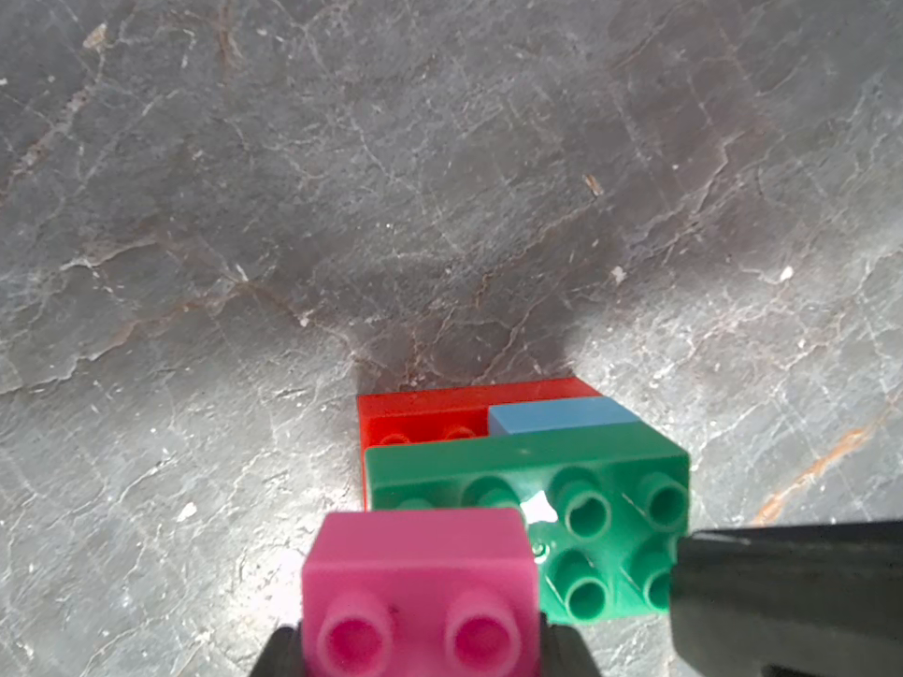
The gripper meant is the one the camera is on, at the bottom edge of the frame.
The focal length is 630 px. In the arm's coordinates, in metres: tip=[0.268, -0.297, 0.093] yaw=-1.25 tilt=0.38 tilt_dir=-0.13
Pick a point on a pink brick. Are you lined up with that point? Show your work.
Pink brick: at (417, 584)
Where the gripper would land: (416, 674)
Offset right in the picture ~ -0.002 m
Offset up in the picture ~ 0.020 m
Picture right, in the arm's axes = (cos(yaw), sin(yaw)) = (cos(-1.25), sin(-1.25)) = (0.315, -0.949)
Picture up, in the arm's axes = (-sin(yaw), cos(yaw)) = (0.949, 0.315)
Move = offset right * picture right + offset up * picture up = -0.002 * (0.315, -0.949) + 0.020 * (0.949, 0.315) = (0.018, 0.008) m
Target = tip + move = (0.268, -0.297) + (0.018, 0.008) = (0.286, -0.289) m
Length of the move = sqrt(0.018**2 + 0.008**2) = 0.01970 m
Lined up (within 0.02 m)? 0.01970 < 0.02, so yes
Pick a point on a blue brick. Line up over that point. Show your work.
Blue brick: at (585, 410)
Where the gripper would land: (416, 674)
Offset right in the picture ~ 0.050 m
Offset up in the picture ~ 0.023 m
Picture right, in the arm's axes = (cos(yaw), sin(yaw)) = (cos(-1.25), sin(-1.25)) = (0.315, -0.949)
Picture up, in the arm's axes = (-sin(yaw), cos(yaw)) = (0.949, 0.315)
Move = offset right * picture right + offset up * picture up = 0.050 * (0.315, -0.949) + 0.023 * (0.949, 0.315) = (0.038, -0.040) m
Target = tip + move = (0.268, -0.297) + (0.038, -0.040) = (0.306, -0.337) m
Length of the move = sqrt(0.038**2 + (-0.040)**2) = 0.055 m
Lined up before the move (within 0.02 m)? 0.055 >= 0.02, so no
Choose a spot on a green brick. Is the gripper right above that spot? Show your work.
Green brick: at (609, 476)
Where the gripper would land: (416, 674)
Offset right in the picture ~ 0.045 m
Offset up in the picture ~ 0.017 m
Picture right, in the arm's axes = (cos(yaw), sin(yaw)) = (cos(-1.25), sin(-1.25)) = (0.315, -0.949)
Picture up, in the arm's axes = (-sin(yaw), cos(yaw)) = (0.949, 0.315)
Move = offset right * picture right + offset up * picture up = 0.045 * (0.315, -0.949) + 0.017 * (0.949, 0.315) = (0.030, -0.037) m
Target = tip + move = (0.268, -0.297) + (0.030, -0.037) = (0.298, -0.334) m
Length of the move = sqrt(0.030**2 + (-0.037)**2) = 0.048 m
Lined up (within 0.02 m)? 0.048 >= 0.02, so no
